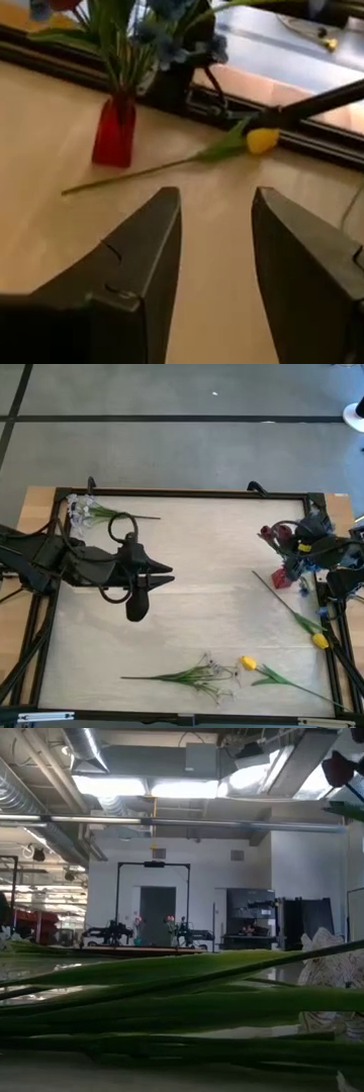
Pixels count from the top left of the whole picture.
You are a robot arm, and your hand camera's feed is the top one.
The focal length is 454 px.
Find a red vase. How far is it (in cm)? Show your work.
Position in the image: (116, 134)
Edges: (98, 128), (133, 133)
Size in the image = √((133 − 98)² + (133 − 128)²) = 35 px
Physical size ≈ 4.4 cm
Depth = focal length × physical size ÷ size in the image = 454 × 4.4 ÷ 35 = 57.1 cm
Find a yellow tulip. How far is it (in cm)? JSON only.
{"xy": [264, 138], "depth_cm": 67.0}
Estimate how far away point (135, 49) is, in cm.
44.4
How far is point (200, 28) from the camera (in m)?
0.597
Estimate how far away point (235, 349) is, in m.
0.453
